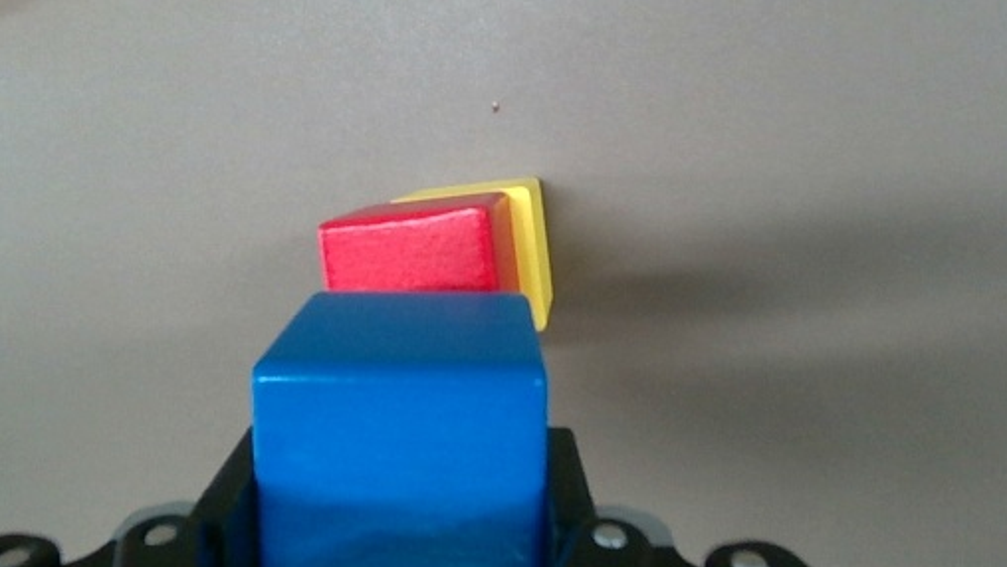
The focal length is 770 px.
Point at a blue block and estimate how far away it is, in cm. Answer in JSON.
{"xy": [401, 405], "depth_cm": 13.3}
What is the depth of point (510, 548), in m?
0.131
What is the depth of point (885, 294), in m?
0.282
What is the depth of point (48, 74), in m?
0.334
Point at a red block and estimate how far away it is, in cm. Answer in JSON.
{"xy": [441, 242], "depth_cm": 20.4}
